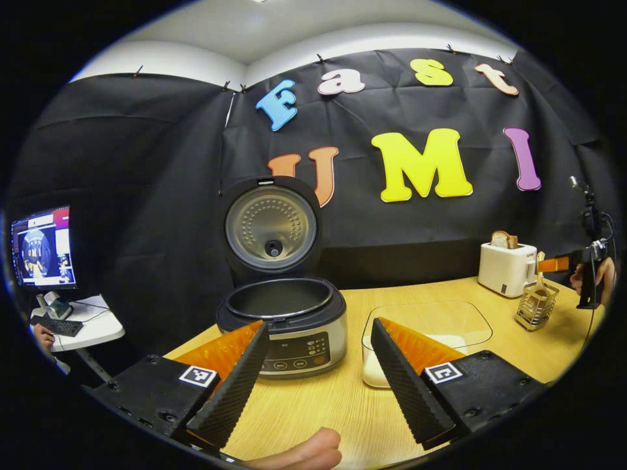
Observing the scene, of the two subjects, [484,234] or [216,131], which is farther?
[216,131]

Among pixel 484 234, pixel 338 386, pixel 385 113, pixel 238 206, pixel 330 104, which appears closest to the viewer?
pixel 338 386

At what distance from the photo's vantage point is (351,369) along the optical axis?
0.29m

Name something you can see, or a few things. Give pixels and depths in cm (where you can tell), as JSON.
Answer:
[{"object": "clear tub", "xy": [450, 324]}, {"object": "rice cooker", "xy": [281, 326], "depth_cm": 25.1}]

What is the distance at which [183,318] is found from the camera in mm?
743

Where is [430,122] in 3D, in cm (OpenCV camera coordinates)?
(41.4, -46.4, 55.3)

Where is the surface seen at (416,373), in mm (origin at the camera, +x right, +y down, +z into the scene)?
(46, 71, 65)

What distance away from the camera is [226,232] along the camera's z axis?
425 millimetres

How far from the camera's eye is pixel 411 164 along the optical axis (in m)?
0.61

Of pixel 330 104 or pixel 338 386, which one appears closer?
pixel 338 386

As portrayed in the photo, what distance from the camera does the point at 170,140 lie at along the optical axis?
0.72 m

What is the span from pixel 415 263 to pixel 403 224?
164 millimetres

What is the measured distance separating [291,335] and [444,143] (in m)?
0.76

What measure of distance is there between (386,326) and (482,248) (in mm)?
619

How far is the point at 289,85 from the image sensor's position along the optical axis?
832 millimetres

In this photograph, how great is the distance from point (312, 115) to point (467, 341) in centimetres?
105.3

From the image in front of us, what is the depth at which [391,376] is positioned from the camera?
85 mm

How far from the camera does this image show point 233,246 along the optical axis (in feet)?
1.43
